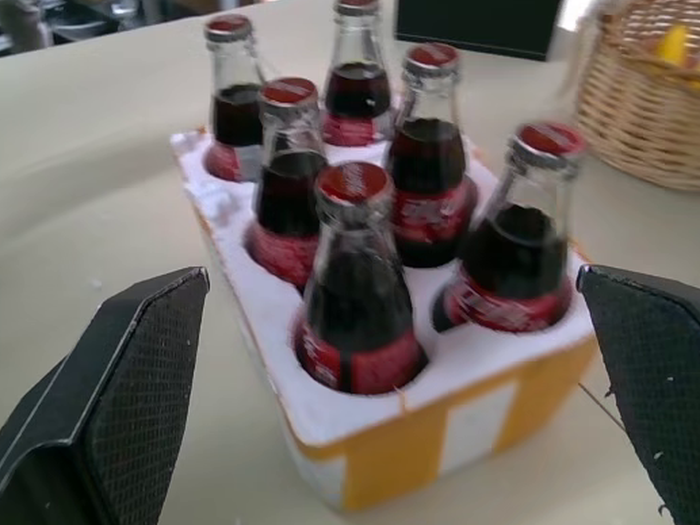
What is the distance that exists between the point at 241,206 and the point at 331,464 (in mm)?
158

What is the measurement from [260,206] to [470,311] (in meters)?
0.112

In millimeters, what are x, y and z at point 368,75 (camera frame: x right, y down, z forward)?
(12, -121, 344)

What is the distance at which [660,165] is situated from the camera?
458 mm

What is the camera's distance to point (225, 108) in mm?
319

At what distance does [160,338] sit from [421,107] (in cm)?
22.0

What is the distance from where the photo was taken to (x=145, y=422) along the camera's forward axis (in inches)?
2.73

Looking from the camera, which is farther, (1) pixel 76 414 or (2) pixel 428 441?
(2) pixel 428 441

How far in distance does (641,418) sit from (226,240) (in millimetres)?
234

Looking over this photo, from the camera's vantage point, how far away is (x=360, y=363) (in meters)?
0.217

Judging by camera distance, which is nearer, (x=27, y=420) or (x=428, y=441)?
(x=27, y=420)

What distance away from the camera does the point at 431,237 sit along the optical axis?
29.0cm

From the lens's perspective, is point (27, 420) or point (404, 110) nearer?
point (27, 420)

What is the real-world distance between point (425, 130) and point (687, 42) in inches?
17.25

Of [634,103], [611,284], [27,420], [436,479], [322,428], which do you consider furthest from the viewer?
[634,103]

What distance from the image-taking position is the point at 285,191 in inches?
10.03

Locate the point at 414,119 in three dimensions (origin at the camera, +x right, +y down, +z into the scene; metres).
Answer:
(0.033, -0.072, 0.272)

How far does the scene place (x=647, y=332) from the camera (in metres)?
0.084

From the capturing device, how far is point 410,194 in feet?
0.936

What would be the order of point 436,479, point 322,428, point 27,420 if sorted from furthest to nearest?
point 436,479, point 322,428, point 27,420

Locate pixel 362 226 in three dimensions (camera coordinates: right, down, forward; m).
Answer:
(0.004, -0.013, 0.190)

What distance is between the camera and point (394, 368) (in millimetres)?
224

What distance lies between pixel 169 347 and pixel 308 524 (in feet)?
0.757
